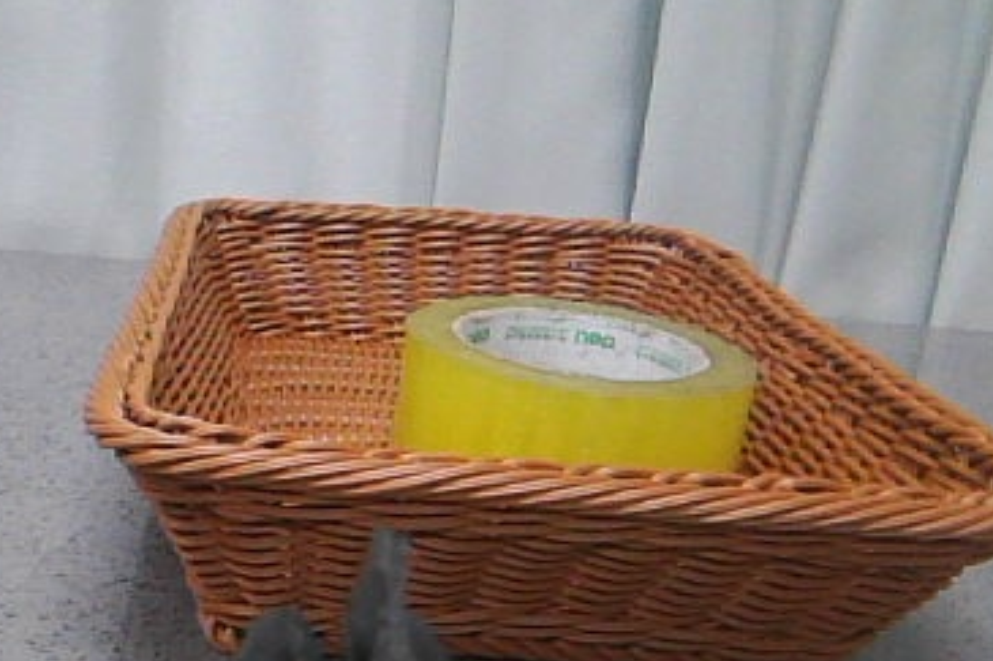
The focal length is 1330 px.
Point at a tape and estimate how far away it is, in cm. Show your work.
Pixel: (510, 374)
Edges: (404, 368), (752, 395)
Size in pixels = sqrt((752 - 404)**2 + (395 - 368)**2) = 349 px
Real size ~ 10.4 cm
Depth = focal length * real size / size in pixels = 1330 * 10.4 / 349 = 39.6 cm
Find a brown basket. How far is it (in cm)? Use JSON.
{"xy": [246, 387], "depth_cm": 53.2}
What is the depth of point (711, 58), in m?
0.749
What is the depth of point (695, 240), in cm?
59.7
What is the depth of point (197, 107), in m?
0.759
